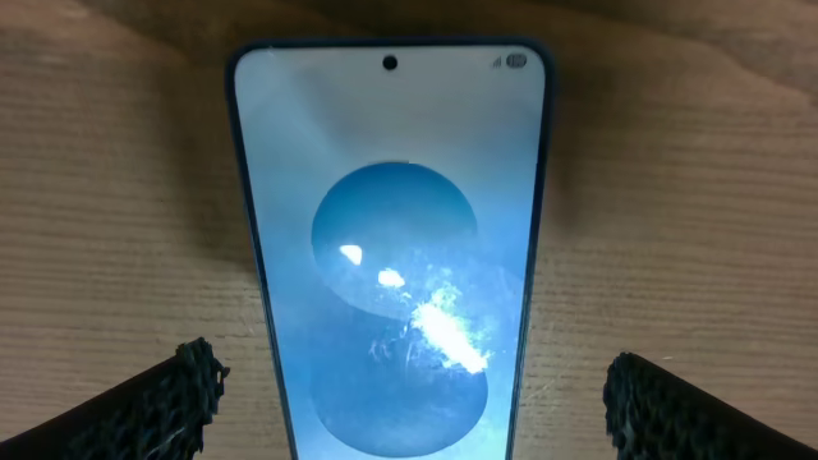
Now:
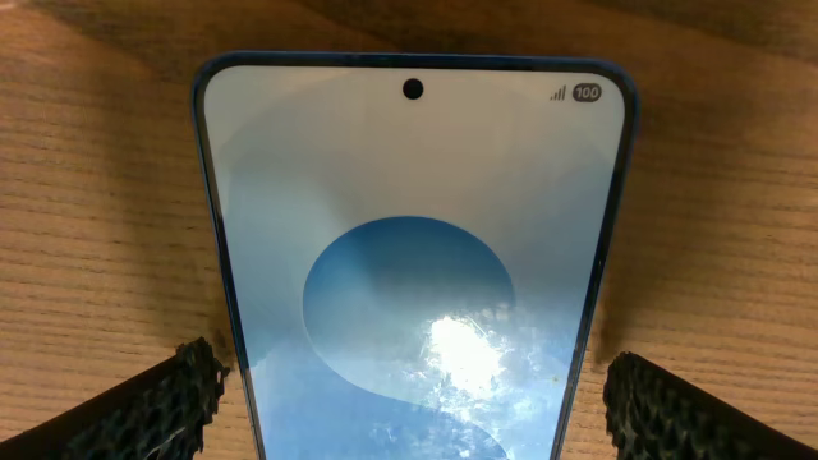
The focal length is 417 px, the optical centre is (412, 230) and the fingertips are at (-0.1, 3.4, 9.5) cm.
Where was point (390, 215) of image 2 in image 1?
[377, 161]
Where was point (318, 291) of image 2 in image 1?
[324, 227]
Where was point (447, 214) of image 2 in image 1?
[420, 158]
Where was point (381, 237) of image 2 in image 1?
[371, 179]
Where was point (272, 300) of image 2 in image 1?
[289, 237]
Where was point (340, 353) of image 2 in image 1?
[342, 280]
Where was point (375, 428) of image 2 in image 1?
[373, 345]
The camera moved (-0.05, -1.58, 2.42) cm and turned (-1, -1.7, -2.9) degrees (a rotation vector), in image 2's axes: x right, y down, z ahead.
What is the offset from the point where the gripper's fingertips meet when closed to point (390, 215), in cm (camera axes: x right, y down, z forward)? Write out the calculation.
In image 1: (377, 161)
Lens distortion: small
With the camera's turn undone = (377, 161) rotated by (1, 1.7, 2.9) degrees = (393, 152)
Parallax in y = 152 - 215 = -63 px
Pixels from centre = 152 - 230 = -78 px
Depth = (focal length * move down - pixels from centre * move ahead) / parallax = (417 * (-1.58) - (-78) * 2.42) / (-63) = (-658.86 - (-188.76)) / (-63) = -470.1 / (-63) = 7.5 cm
Right of the camera = (x - centre x) * depth / focal length = (390 - 412) * 7.5 / 417 = -0.4 cm
Down from the camera = (y - centre y) * depth / focal length = (215 - 230) * 7.5 / 417 = -0.3 cm
From the fingertips = (right, down, depth) - fingertips = (-0.4, -0.3, 7.5) - (-0.1, 3.4, 9.5) = (-0.3, -3.7, -2.0) cm
Would the fingertips close on that exact spot? no
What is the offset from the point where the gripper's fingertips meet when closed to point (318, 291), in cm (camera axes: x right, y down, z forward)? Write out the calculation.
In image 1: (324, 227)
Lens distortion: small
With the camera's turn undone = (324, 227) rotated by (1, 1.7, 2.9) degrees = (337, 216)
Parallax in y = 216 - 291 = -75 px
Pixels from centre = 216 - 230 = -14 px
Depth = (focal length * move down - pixels from centre * move ahead) / parallax = (417 * (-1.58) - (-14) * 2.42) / (-75) = (-658.86 - (-33.88)) / (-75) = -624.98 / (-75) = 8.3 cm
Right of the camera = (x - centre x) * depth / focal length = (318 - 412) * 8.3 / 417 = -1.9 cm
Down from the camera = (y - centre y) * depth / focal length = (291 - 230) * 8.3 / 417 = 1.2 cm
From the fingertips = (right, down, depth) - fingertips = (-1.9, 1.2, 8.3) - (-0.1, 3.4, 9.5) = (-1.8, -2.2, -1.2) cm
Would the fingertips close on that exact spot? no
